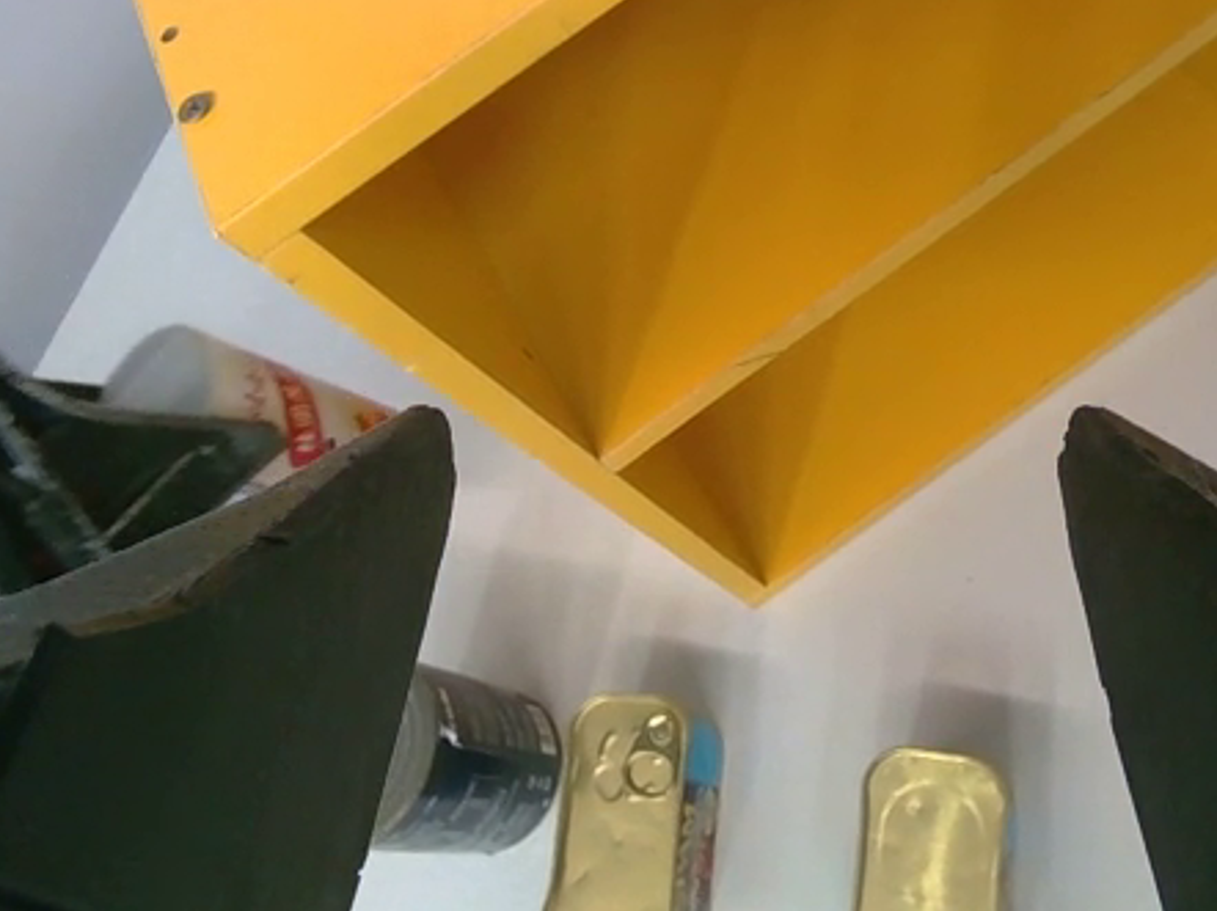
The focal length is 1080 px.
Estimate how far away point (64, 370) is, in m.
0.73
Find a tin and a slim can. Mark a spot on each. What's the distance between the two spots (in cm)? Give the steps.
Tin: at (629, 904), depth ≈ 41.6 cm
Slim can: at (474, 772), depth ≈ 43.4 cm
Gap across the image ≈ 7.8 cm
Depth gap = 43.4 - 41.6 = 1.8 cm
Total distance = √(gap across the image² + depth gap²) = √(7.8² + 1.8²) = 8.0 cm
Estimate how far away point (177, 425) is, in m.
0.38
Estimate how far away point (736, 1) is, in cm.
42.4
